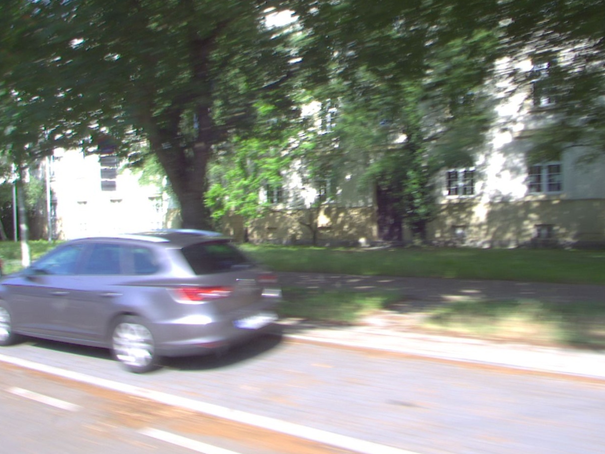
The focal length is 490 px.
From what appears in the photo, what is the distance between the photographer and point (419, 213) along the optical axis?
22.9 metres

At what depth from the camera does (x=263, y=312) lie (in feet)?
18.3

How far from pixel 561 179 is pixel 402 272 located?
15213 mm

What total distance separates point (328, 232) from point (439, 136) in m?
8.42

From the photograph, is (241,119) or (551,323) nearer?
(551,323)

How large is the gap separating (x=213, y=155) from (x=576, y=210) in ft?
60.3

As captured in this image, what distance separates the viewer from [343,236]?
28972mm

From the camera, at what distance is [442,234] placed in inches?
1015

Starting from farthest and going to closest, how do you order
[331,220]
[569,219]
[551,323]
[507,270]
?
1. [331,220]
2. [569,219]
3. [507,270]
4. [551,323]

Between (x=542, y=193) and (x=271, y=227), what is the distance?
16.0m

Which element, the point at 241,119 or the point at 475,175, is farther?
the point at 475,175

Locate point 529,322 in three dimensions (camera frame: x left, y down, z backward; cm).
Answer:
(-293, 119, -628)

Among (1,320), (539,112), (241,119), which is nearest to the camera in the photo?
(1,320)

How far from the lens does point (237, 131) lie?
1040 cm

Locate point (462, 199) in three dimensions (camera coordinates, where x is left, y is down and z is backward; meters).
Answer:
(-8.35, -1.40, -25.48)

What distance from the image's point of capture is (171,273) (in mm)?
5081

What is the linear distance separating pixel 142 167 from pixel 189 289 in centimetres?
765

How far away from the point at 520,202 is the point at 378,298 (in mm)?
17898

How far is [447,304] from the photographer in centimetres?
799

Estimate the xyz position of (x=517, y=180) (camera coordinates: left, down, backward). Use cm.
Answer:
(-1056, -218, -2396)

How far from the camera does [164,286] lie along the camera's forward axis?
500 centimetres

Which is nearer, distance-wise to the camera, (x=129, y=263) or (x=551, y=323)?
(x=129, y=263)

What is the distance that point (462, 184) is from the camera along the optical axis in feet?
84.3
